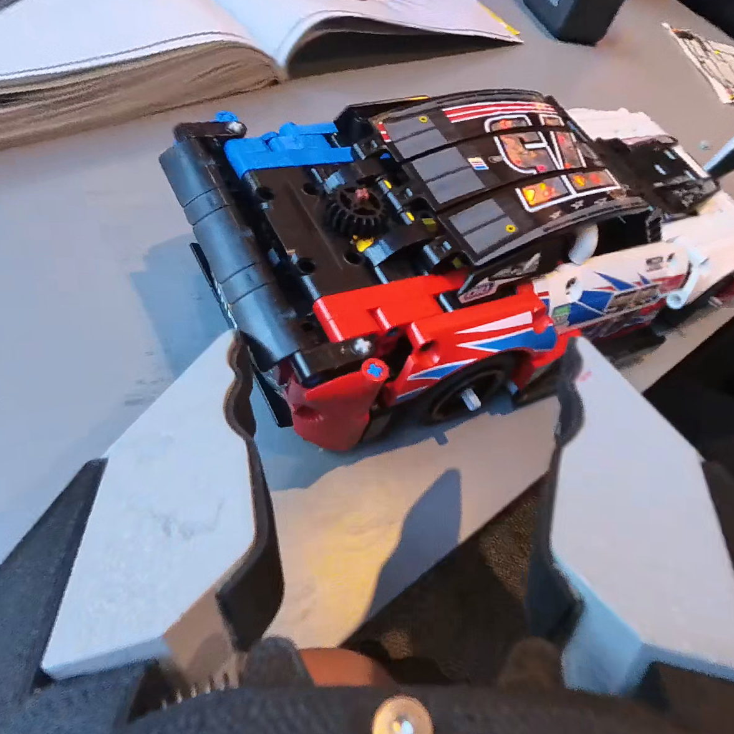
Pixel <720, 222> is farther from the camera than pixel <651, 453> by 151 mm.
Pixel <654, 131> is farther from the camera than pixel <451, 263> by 102 mm.
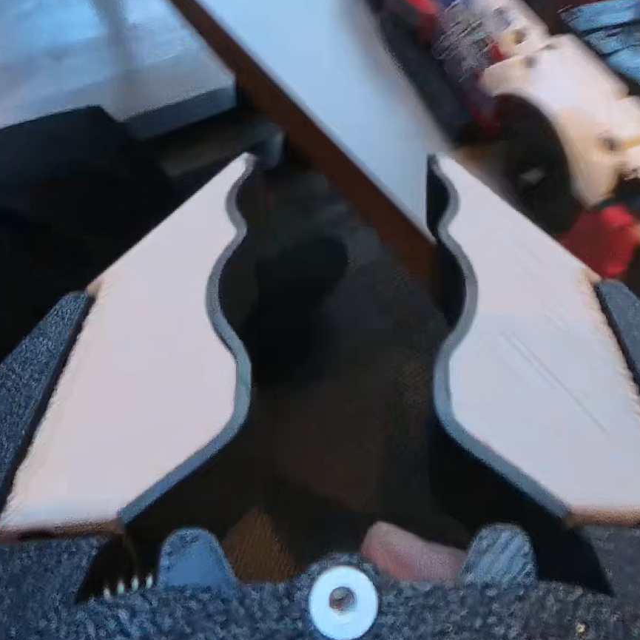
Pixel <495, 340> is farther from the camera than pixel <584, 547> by 21 mm.
